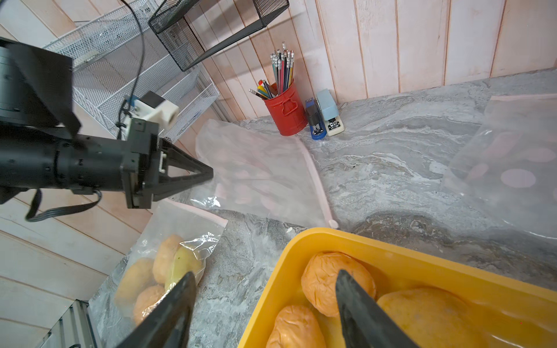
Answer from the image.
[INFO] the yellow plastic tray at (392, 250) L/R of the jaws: Right
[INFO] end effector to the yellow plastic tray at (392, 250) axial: 0.08 meters
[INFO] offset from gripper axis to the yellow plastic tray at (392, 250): Right: 0.13 meters, down: 0.07 meters
